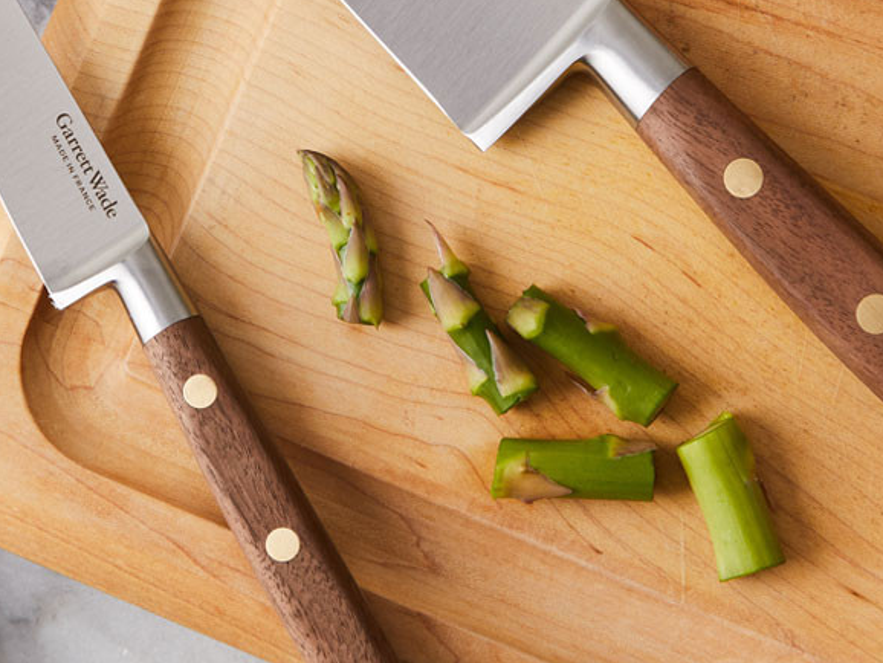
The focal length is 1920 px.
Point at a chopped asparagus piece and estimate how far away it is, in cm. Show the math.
Position in the image: (593, 356)
Edge pixels: (518, 301), (660, 407)
Size in pixels = sqrt((660 - 518)^2 + (407 - 301)^2) = 177 px
True size ≈ 3.5 cm
Distance = focal length * true size / size in pixels = 1920 * 3.5 / 177 = 38.0 cm
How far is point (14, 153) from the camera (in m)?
0.38
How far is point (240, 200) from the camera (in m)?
0.39
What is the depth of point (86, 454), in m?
0.39
